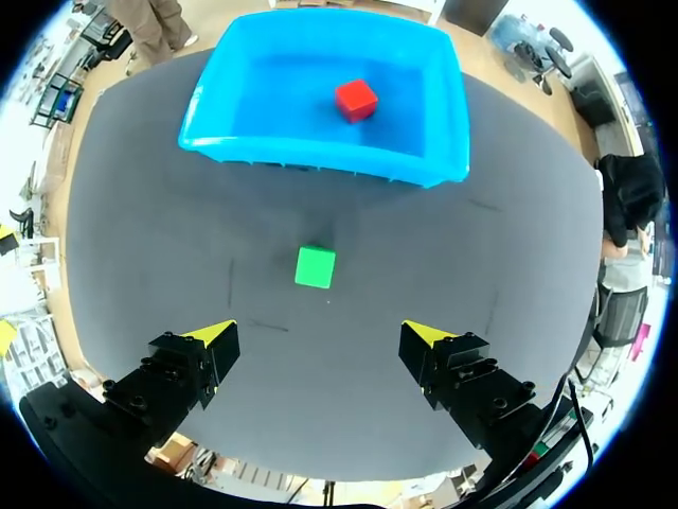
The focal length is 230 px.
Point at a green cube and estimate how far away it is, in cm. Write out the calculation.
Location: (315, 266)
Endpoints: (295, 263), (334, 271)
Size in the image = √((334 - 295)² + (271 - 263)²) = 40 px
Real size ≈ 3.2 cm
Distance = focal length · real size / size in the image = 230 · 3.2 / 40 = 18.4 cm
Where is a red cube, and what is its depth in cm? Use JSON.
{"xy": [357, 101], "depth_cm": 16.7}
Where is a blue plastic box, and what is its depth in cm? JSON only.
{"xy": [319, 86], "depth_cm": 19.6}
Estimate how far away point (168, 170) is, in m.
0.213
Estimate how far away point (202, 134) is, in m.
0.159
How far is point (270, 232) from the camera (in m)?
0.212
